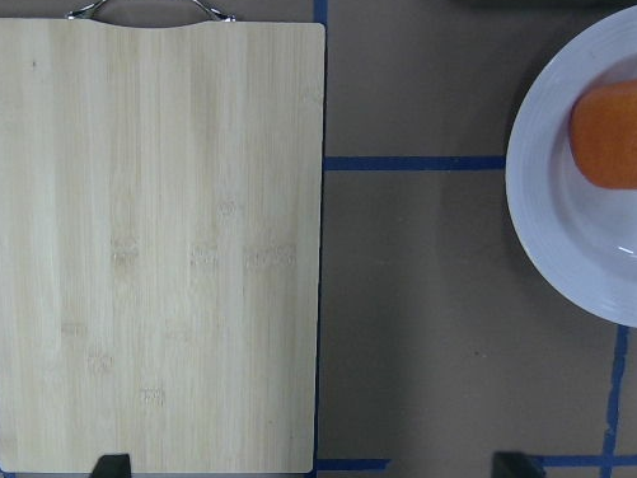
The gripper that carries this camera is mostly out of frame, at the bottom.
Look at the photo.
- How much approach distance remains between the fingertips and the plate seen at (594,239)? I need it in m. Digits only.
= 0.274
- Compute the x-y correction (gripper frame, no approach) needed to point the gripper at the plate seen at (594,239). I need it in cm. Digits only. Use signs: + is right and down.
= 23.2, -4.2
